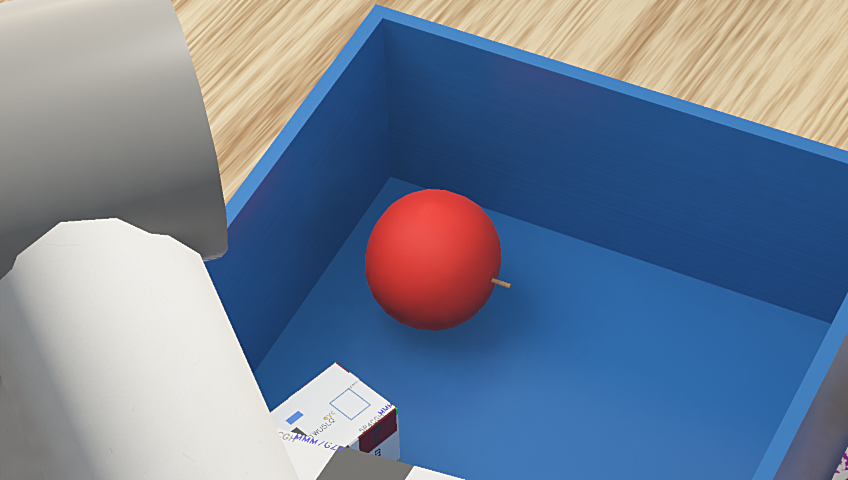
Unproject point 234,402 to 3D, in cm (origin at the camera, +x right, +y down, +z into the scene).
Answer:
(-4.9, 4.2, 68.3)

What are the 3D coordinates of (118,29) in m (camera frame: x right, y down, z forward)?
(-0.078, -0.054, 0.679)

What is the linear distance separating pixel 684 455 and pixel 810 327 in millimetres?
109

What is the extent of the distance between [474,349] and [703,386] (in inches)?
4.71

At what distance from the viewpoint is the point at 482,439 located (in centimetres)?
133.6

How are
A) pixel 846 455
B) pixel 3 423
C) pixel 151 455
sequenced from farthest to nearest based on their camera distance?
pixel 846 455 → pixel 3 423 → pixel 151 455

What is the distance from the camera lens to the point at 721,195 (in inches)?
53.31

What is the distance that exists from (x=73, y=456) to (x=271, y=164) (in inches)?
25.13

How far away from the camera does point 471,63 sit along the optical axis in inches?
54.02

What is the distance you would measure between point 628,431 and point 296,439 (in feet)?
0.651

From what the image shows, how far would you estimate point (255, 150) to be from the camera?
4.876 ft

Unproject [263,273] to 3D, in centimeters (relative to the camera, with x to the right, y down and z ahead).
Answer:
(-8.1, 1.7, 133.9)

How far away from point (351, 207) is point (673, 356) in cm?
19.2

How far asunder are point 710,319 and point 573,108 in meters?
0.134

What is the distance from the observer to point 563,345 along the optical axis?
4.518 feet

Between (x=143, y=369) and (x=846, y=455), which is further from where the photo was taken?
(x=846, y=455)

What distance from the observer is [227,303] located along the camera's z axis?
1.308 meters

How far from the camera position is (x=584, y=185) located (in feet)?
4.582

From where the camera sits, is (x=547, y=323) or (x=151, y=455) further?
(x=547, y=323)

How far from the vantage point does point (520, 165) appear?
4.622 feet

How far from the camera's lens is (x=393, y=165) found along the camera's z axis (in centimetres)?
145.7

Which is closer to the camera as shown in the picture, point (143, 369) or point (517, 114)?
point (143, 369)

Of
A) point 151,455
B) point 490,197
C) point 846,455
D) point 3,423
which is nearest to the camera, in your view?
point 151,455
